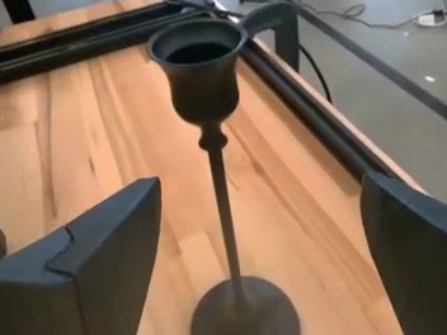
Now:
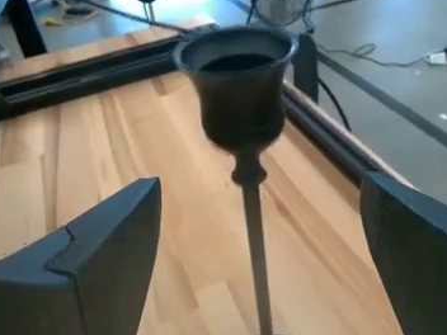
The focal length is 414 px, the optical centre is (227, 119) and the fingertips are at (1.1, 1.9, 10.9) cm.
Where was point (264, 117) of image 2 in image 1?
[223, 98]
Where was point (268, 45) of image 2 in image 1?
[223, 37]
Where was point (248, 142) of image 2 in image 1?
[210, 118]
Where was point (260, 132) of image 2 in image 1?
[219, 110]
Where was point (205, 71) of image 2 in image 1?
[170, 62]
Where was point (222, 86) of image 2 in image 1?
[186, 75]
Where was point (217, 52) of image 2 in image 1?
[183, 42]
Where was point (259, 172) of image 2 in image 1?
[222, 139]
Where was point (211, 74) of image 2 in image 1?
[175, 65]
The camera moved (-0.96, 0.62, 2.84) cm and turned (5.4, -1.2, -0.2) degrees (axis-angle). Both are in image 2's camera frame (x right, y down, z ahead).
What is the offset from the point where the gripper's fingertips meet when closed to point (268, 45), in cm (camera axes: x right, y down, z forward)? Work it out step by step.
Match in image 1: (223, 37)
Lens distortion: small
Corrected for the turn = (223, 37) rotated by (-5.4, 1.2, 0.2) degrees = (232, 77)
Disparity in x = 232 - 268 = -36 px
Pixels from centre = 232 - 227 = 5 px
Depth = (focal length * move right - pixels from centre * move ahead) / disparity = (414 * (-0.96) - 5 * 2.84) / (-36) = (-397.44 - 14.2) / (-36) = -411.64 / (-36) = 11.4 cm
Right of the camera = (x - centre x) * depth / focal length = (268 - 227) * 11.4 / 414 = 1.1 cm
Down from the camera = (y - centre y) * depth / focal length = (45 - 119) * 11.4 / 414 = -2.0 cm
Offset = (right, down, depth) - fingertips = (1.1, -2.0, 11.4) - (1.1, 1.9, 10.9) = (0.0, -3.9, 0.5) cm
Is that point where the fingertips would close? no
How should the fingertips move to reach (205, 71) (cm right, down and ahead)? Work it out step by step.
Match in image 1: (170, 62)
Lens distortion: small
Corrected for the turn = (170, 62) rotated by (-5.4, 1.2, 0.2) degrees = (179, 101)
Disparity in y = 101 - 71 = 30 px
Pixels from centre = 101 - 119 = -18 px
Depth = (focal length * move down - pixels from centre * move ahead) / disparity = (414 * 0.62 - (-18) * 2.84) / 30 = (256.68 - (-51.12)) / 30 = 307.8 / 30 = 10.3 cm
Right of the camera = (x - centre x) * depth / focal length = (205 - 227) * 10.3 / 414 = -0.5 cm
Down from the camera = (y - centre y) * depth / focal length = (71 - 119) * 10.3 / 414 = -1.2 cm
Offset = (right, down, depth) - fingertips = (-0.5, -1.2, 10.3) - (1.1, 1.9, 10.9) = (-1.6, -3.1, -0.6) cm
Is that point where the fingertips would close? no
